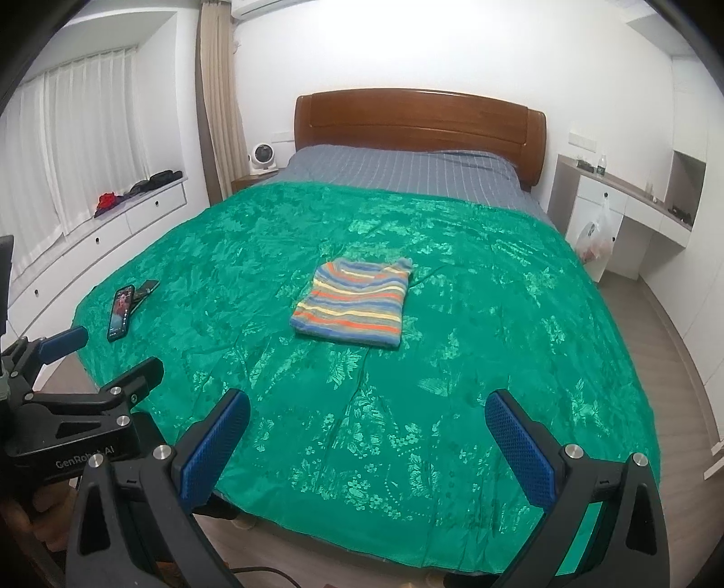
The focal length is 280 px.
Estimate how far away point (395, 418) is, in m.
0.35
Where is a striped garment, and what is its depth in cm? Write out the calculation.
Pixel: (353, 303)
Edges: (311, 290), (402, 304)
Size in the image = √((402 − 311)² + (304 − 290)²) = 92 px
Actual size ≈ 17.6 cm
Depth = focal length × actual size ÷ size in the image = 280 × 17.6 ÷ 92 = 53.6 cm
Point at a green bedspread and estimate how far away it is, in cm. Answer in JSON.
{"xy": [365, 450], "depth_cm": 31.2}
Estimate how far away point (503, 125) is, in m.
1.31
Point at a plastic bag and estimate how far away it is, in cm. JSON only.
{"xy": [594, 244], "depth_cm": 119.0}
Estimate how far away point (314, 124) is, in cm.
165.8
